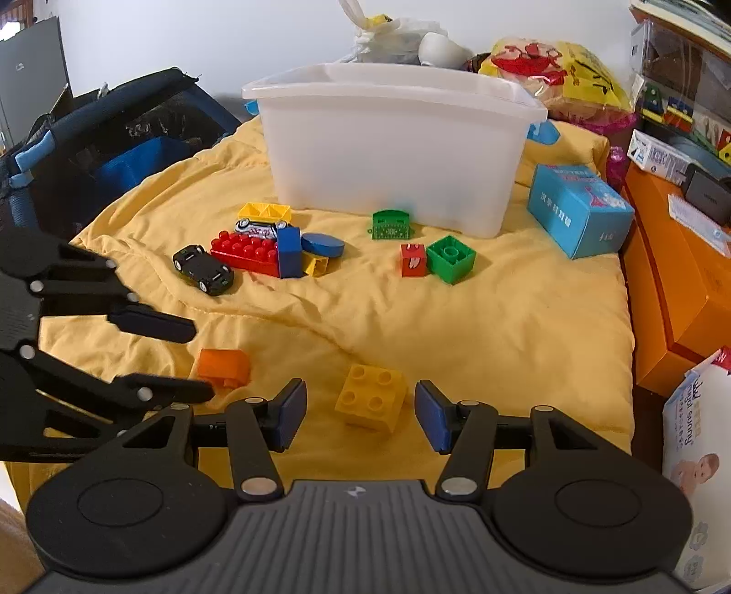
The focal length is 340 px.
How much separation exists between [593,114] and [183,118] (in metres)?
1.158

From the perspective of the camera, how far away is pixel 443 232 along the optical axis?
1.059 feet

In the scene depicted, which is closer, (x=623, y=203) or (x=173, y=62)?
(x=623, y=203)

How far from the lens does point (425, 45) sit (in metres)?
0.520

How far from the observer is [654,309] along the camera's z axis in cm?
21.1

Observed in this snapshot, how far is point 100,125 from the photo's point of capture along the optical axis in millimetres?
424

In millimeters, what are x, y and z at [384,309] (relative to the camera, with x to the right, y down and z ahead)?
(16, 2, 255)

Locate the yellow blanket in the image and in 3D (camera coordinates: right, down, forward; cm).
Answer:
(526, 329), at (12.2, 1.7, 23.4)

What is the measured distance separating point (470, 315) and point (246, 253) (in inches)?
7.54

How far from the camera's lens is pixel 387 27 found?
49.9cm

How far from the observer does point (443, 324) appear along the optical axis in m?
0.243

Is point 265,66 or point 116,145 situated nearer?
point 116,145

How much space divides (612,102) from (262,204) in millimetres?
499

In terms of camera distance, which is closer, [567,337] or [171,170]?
[567,337]

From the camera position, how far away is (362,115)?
25.5cm

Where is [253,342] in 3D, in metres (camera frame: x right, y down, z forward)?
(-0.077, 0.025, 0.231)

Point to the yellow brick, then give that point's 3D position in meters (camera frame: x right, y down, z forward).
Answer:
(371, 396), at (0.005, 0.049, 0.183)

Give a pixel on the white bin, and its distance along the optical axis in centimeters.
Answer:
(393, 151), 27.6 centimeters

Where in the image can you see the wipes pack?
[695,439]

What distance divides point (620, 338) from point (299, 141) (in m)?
0.331

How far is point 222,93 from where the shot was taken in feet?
3.032
